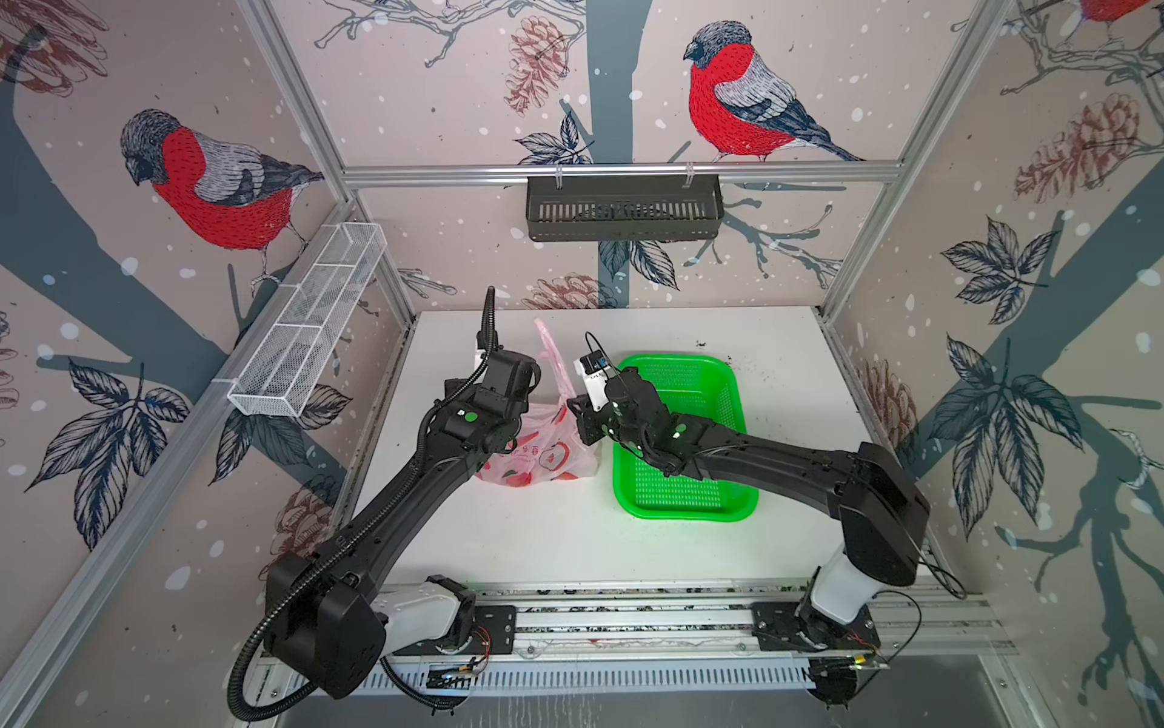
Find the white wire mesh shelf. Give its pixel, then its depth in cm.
(307, 316), 81.0 cm
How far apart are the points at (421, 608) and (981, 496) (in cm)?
92.5
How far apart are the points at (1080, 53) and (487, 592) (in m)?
1.24
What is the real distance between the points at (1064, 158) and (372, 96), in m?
1.15
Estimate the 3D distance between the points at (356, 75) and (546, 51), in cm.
36.3
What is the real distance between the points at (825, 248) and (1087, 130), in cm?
54.1
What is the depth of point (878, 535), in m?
0.44
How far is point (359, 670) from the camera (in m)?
0.43
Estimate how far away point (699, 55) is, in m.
0.83
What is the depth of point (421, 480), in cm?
48.5
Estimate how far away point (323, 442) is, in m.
0.91
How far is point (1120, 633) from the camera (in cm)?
56.7
